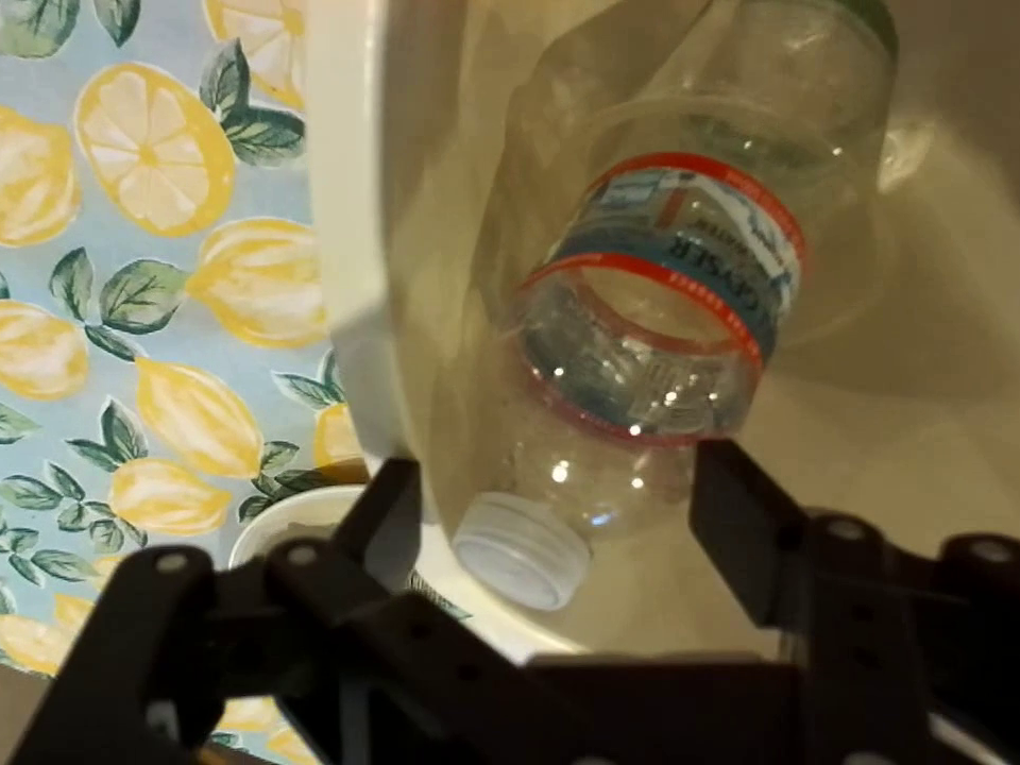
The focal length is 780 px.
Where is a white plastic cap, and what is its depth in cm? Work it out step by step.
Pixel: (517, 548)
Endpoints: (467, 511), (578, 585)
Size in the image = √((578 - 467)² + (585 - 511)²) = 133 px
Actual size ≈ 2.9 cm
Depth = focal length · actual size / size in the image = 780 · 2.9 / 133 = 17.0 cm
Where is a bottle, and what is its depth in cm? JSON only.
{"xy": [763, 65], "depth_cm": 24.2}
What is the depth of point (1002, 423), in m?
0.218
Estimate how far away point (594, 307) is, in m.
0.184
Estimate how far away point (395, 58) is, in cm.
12.5
